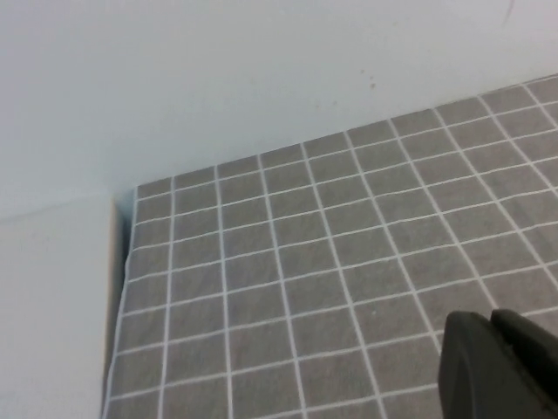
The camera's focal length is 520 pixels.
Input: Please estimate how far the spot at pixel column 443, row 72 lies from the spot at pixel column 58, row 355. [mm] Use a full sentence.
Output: The segment joining the spot at pixel column 443, row 72 and the spot at pixel column 58, row 355 has a length of 490 mm.
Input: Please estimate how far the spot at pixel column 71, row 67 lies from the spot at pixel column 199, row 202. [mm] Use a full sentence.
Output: The segment joining the spot at pixel column 71, row 67 and the spot at pixel column 199, row 202 has a length of 184 mm.
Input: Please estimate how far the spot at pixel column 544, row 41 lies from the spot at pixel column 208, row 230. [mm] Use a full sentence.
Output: The segment joining the spot at pixel column 544, row 41 and the spot at pixel column 208, row 230 has a length of 428 mm.
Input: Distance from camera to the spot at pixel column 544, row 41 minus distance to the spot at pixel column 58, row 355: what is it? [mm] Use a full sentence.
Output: Depth-wise, the spot at pixel column 544, row 41 exceeds the spot at pixel column 58, row 355 by 142 mm.
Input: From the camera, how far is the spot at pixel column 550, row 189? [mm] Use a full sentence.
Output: Looking through the camera, the spot at pixel column 550, row 189 is about 484 mm away.
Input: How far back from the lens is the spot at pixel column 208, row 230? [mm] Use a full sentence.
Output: In camera coordinates, the spot at pixel column 208, row 230 has a depth of 541 mm.
